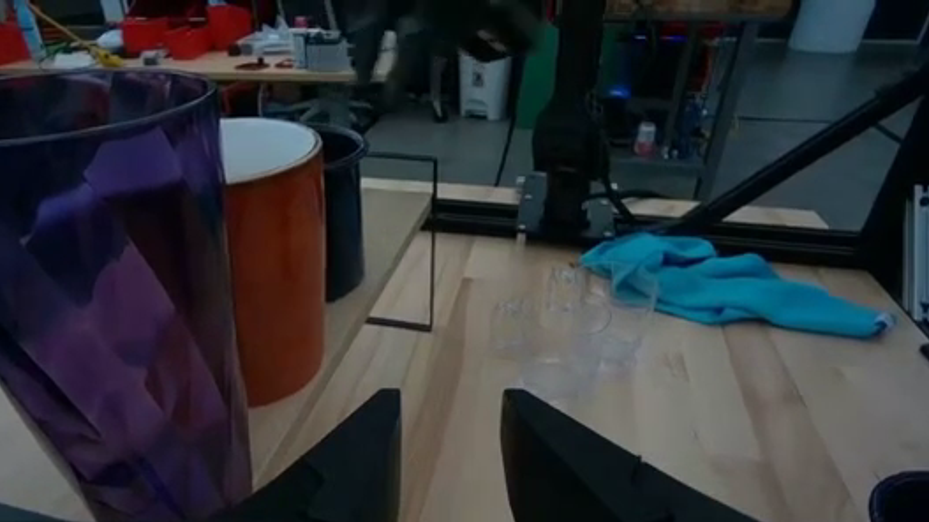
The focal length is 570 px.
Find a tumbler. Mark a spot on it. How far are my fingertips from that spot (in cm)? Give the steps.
Where the fingertips would meet: at (462, 422), depth ≈ 11.0 cm
Tumbler: at (108, 284), depth ≈ 15.7 cm
Ahead = object depth − fingertip depth = 15.7 − 11.0 = 4.7 cm
Right of the fingertips ≈ -9.3 cm
Down from the fingertips ≈ -2.9 cm
Distance = √(ahead² + right² + down²) = √(4.7² + (-9.3)² + (-2.9)²) = 10.8 cm
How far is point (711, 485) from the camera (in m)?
0.432
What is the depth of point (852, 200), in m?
2.763
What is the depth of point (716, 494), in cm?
42.5
